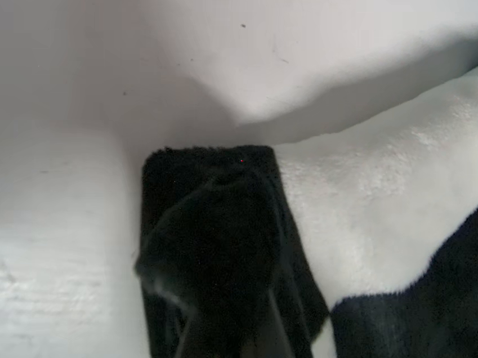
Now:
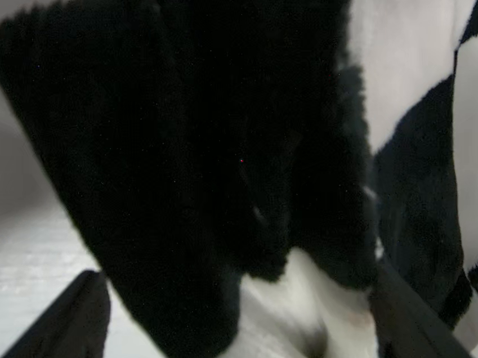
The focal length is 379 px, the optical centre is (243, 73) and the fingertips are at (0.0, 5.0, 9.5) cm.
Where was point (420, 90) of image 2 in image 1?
[456, 220]
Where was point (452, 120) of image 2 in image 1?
out of view
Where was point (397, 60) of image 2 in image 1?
[430, 203]
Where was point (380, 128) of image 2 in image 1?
[413, 266]
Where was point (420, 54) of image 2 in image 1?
[454, 190]
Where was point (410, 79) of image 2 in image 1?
[444, 214]
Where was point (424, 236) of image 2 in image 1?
[465, 345]
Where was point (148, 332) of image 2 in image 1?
out of view
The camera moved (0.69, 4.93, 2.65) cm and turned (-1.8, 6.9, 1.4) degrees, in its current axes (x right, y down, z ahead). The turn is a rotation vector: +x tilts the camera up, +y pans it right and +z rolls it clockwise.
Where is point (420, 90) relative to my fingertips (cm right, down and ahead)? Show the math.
Match in image 1: (456, 220)
Lens distortion: small, but non-square pixels can throw off triangulation
Estimated depth: about 16.7 cm
Right of the camera = (x - centre x) * depth / focal length = (420 - 243) * 16.7 / 379 = 7.8 cm
Down from the camera = (y - centre y) * depth / focal length = (90 - 73) * 16.7 / 379 = 0.7 cm
Offset = (right, down, depth) - fingertips = (7.8, 0.7, 16.7) - (0.0, 5.0, 9.5) = (7.8, -4.3, 7.2) cm
Between the fingers? no
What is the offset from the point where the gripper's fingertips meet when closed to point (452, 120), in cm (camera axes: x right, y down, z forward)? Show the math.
Match in image 1: out of view, so can't triangulate
Estimated depth: about 22.8 cm
Right of the camera: about 12.6 cm
Down from the camera: about 2.6 cm
Offset = (right, down, depth) - fingertips = (12.6, 2.6, 22.8) - (0.0, 5.0, 9.5) = (12.6, -2.4, 13.3) cm
Between the fingers? no
